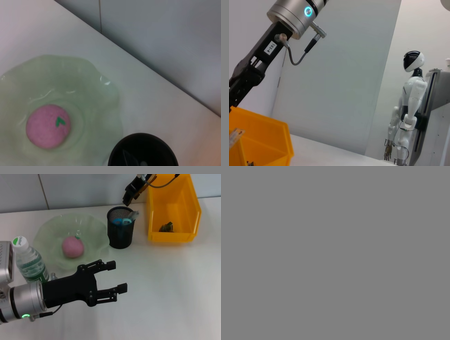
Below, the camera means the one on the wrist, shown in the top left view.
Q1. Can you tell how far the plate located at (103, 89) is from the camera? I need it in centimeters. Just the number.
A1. 35.0

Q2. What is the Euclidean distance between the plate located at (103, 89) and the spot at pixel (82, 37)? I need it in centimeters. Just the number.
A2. 14.8

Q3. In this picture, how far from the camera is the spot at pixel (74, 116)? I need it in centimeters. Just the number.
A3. 36.6

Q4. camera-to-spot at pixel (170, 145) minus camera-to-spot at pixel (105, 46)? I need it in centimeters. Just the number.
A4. -7.7

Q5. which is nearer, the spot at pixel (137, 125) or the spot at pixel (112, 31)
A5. spot at pixel (137, 125)

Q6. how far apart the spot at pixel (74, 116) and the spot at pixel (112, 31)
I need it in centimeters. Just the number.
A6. 19.8

